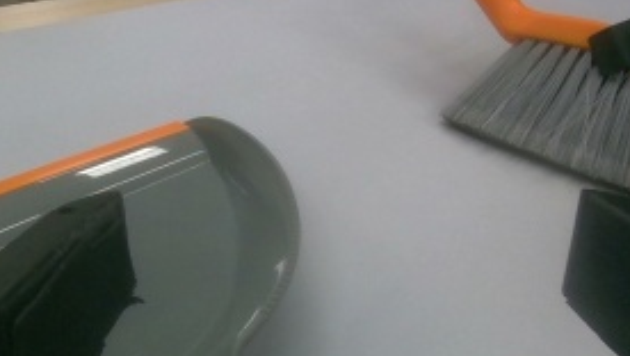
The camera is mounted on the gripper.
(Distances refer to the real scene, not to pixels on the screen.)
Input: I'm wondering how far the spot at pixel 332,318 is from the spot at pixel 307,185.
Output: 75 millimeters.
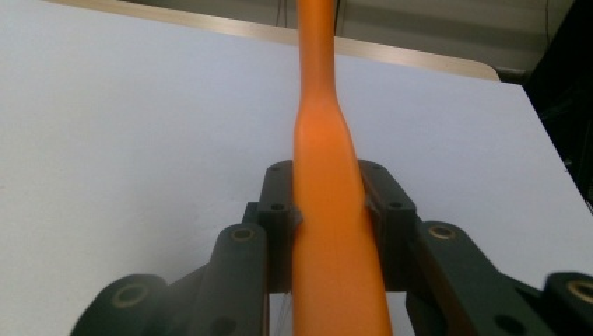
Input: I'm wondering how far the spot at pixel 287,46 is from the spot at pixel 416,101.
Output: 152 millimeters.
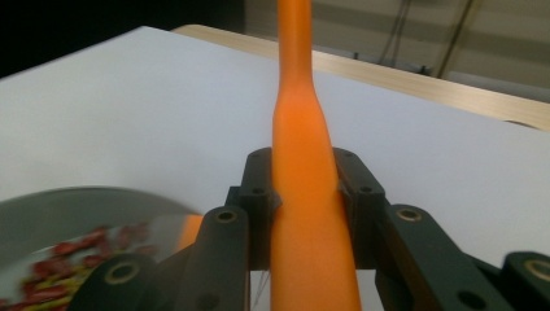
Input: I'm wondering how far the spot at pixel 411,48 is from the spot at pixel 78,219.
Output: 1382 millimeters.
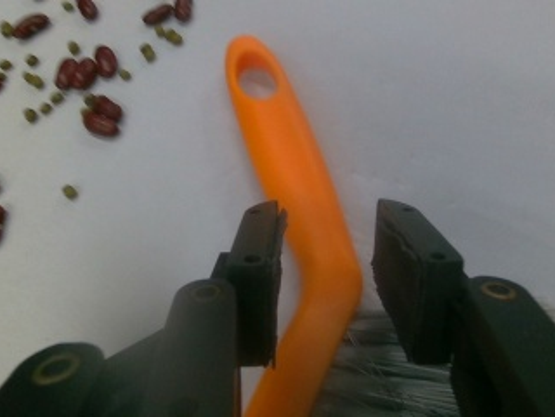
Input: I'm wondering how far the spot at pixel 73,292 is from the spot at pixel 300,75.
Output: 121 millimeters.
